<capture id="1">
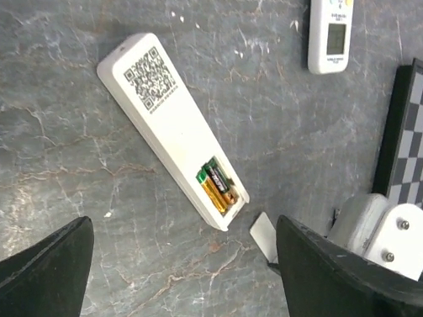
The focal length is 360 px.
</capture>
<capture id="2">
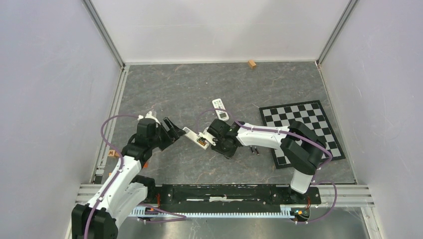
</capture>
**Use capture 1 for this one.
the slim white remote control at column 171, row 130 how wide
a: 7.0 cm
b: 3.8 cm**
b: 3.8 cm

